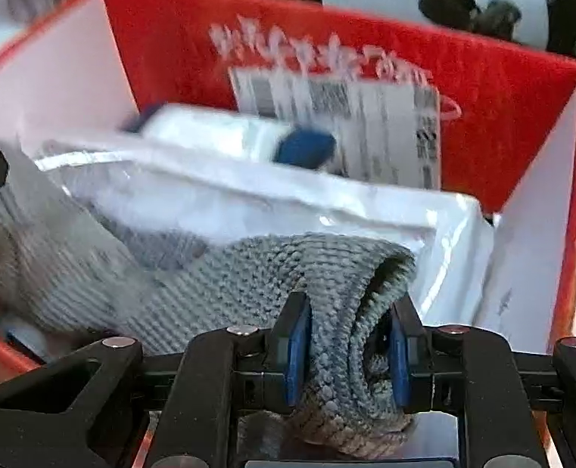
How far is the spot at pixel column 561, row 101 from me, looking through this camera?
~24.6 cm
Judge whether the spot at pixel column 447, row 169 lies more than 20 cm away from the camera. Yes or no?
Yes
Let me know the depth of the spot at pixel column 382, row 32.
~26.7 cm
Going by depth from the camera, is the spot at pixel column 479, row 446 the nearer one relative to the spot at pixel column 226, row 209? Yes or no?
Yes
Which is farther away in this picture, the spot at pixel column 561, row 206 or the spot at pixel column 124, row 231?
The spot at pixel column 124, row 231
